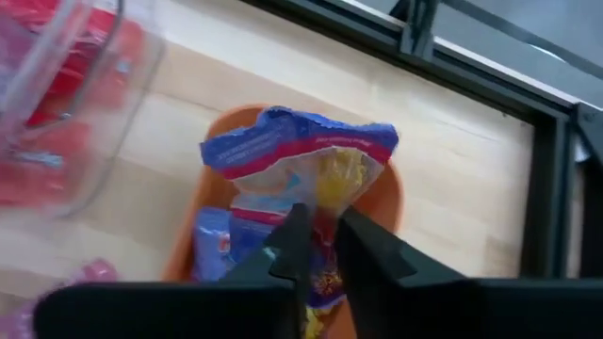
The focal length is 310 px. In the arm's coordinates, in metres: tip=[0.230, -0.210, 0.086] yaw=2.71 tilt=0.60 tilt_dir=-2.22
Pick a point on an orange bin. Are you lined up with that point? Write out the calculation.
Orange bin: pixel (378, 203)
Going straight down, the gripper lands at: (294, 228)
Offset right in the picture: about 0.042 m
Offset up in the picture: about 0.013 m
Picture right, in the arm's axes = (cos(yaw), sin(yaw)) = (cos(2.71), sin(2.71)) = (-0.908, 0.418)
Picture up, in the arm's axes = (-sin(yaw), cos(yaw)) = (-0.418, -0.908)
Move = offset right * picture right + offset up * picture up = 0.042 * (-0.908, 0.418) + 0.013 * (-0.418, -0.908) = (-0.044, 0.006) m
Target = tip + move = (0.230, -0.210) + (-0.044, 0.006) = (0.186, -0.204) m
Length of the move = sqrt((-0.044)^2 + 0.006^2) = 0.044 m
Lined up (within 0.02 m)? 0.044 >= 0.02, so no
